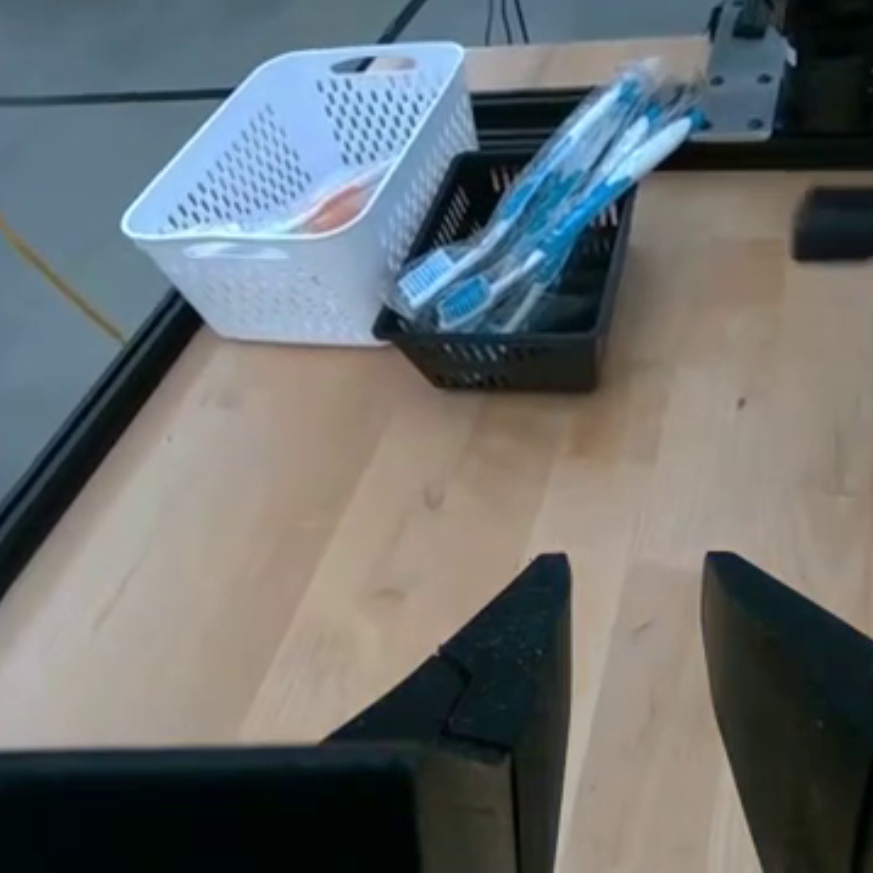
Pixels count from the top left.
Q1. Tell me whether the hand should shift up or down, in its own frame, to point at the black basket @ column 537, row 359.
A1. Down.

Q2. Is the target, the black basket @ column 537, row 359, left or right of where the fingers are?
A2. Left.

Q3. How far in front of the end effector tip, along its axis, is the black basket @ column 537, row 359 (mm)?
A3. ~270 millimeters.

